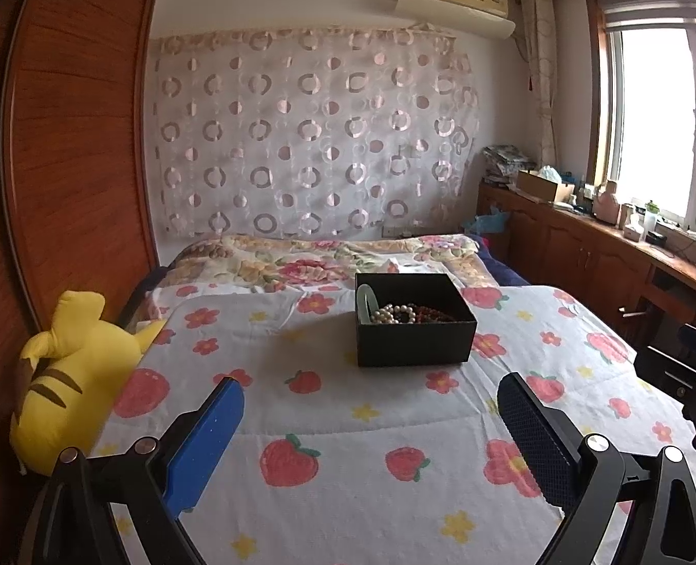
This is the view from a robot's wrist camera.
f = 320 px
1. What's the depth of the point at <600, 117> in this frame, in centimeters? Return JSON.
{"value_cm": 130.4}
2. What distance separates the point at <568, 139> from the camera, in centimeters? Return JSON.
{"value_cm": 163.2}
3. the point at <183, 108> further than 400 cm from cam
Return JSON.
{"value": false}
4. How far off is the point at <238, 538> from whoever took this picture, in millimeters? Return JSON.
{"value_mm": 158}
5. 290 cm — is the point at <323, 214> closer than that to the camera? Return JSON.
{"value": true}
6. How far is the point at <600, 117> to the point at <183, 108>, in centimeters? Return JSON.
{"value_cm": 271.1}
